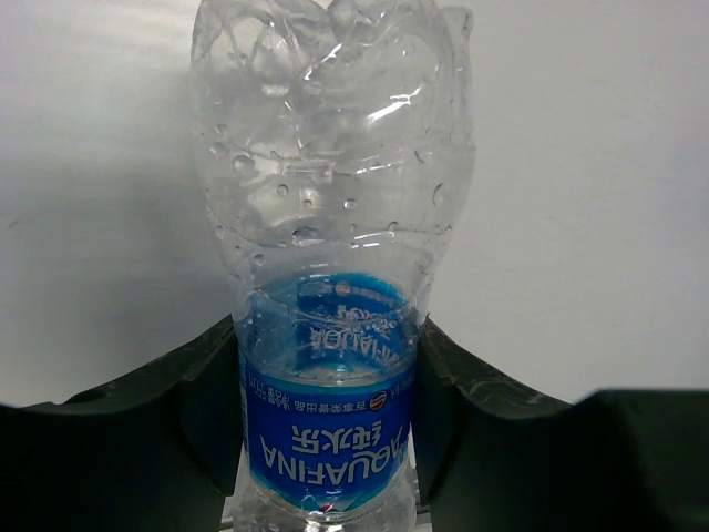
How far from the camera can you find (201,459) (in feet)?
0.300

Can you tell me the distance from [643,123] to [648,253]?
0.077 m

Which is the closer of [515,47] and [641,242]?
[515,47]

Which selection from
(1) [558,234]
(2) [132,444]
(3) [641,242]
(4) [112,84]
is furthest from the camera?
(3) [641,242]

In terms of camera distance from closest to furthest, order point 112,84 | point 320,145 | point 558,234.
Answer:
point 112,84 < point 320,145 < point 558,234

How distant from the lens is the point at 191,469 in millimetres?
86

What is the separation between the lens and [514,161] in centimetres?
19.7

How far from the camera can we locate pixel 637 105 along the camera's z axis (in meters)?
0.212

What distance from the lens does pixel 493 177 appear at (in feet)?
0.643

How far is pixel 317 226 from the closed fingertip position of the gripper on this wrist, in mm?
41

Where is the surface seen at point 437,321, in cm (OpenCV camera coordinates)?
(4.4, 2.5, 21.2)

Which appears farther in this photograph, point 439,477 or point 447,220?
point 447,220

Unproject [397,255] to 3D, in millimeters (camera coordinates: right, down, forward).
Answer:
(22, -6, 191)

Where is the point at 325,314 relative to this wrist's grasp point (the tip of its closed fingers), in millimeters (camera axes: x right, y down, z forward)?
(0, -6, -44)

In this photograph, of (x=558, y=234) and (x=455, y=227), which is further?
(x=558, y=234)

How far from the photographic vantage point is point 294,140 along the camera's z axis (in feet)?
0.520

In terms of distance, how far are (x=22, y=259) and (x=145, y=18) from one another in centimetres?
8.7

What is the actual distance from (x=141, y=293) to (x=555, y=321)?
210 millimetres

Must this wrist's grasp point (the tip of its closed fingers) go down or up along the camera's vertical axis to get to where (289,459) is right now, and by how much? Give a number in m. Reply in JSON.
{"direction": "down", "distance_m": 0.029}

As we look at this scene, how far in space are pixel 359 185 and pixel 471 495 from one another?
12.7 centimetres

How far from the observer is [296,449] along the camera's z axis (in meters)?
0.103

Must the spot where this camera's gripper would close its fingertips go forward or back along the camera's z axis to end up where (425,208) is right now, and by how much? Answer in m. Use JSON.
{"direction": "forward", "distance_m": 0.039}

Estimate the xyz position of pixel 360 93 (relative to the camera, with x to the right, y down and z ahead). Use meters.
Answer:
(0.005, -0.066, 0.161)

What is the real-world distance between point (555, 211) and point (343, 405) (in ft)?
0.551

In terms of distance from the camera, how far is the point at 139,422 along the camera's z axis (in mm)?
65

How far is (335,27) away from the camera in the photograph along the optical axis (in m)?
0.152

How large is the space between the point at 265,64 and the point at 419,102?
0.203ft
